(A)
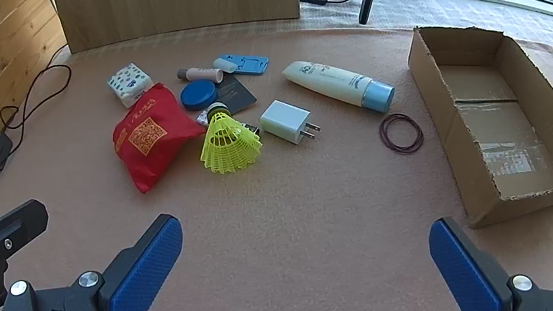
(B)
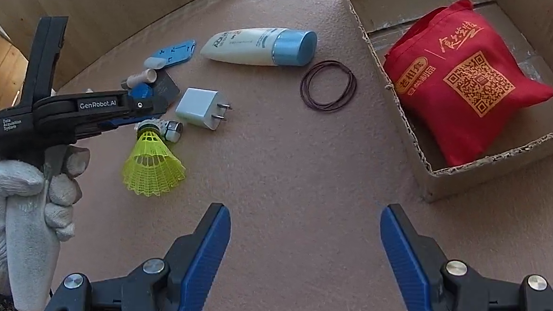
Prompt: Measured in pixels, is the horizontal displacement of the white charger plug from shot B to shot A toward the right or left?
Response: right

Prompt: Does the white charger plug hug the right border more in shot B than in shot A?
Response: no

